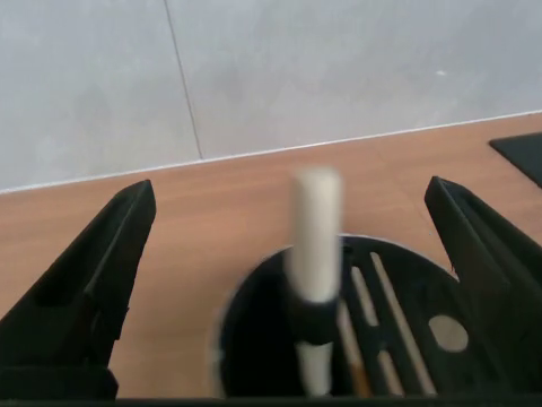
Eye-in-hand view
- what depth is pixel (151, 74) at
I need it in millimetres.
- 563 millimetres.
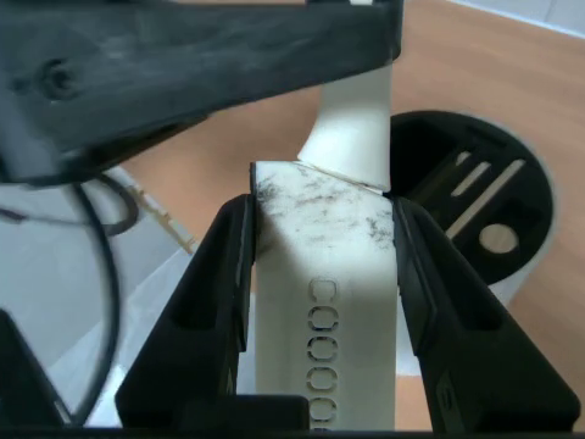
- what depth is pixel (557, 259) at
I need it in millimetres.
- 423 millimetres.
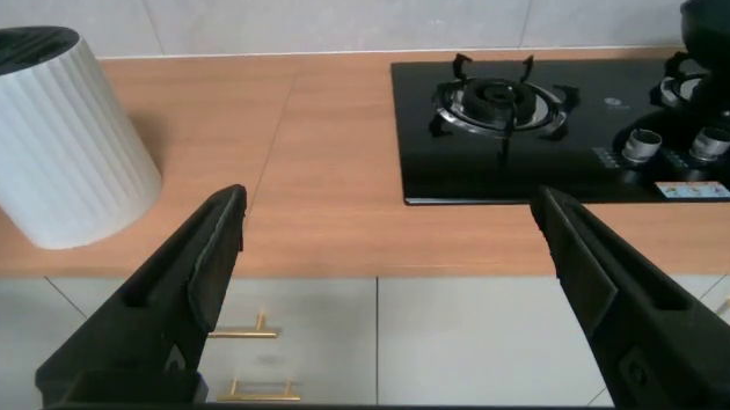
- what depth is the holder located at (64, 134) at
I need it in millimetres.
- 357 millimetres.
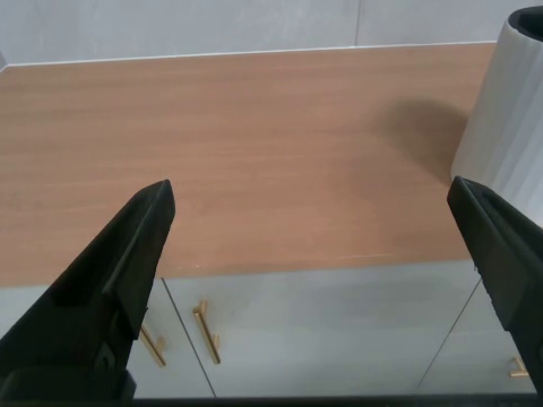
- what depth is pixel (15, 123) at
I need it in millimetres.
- 630 millimetres.
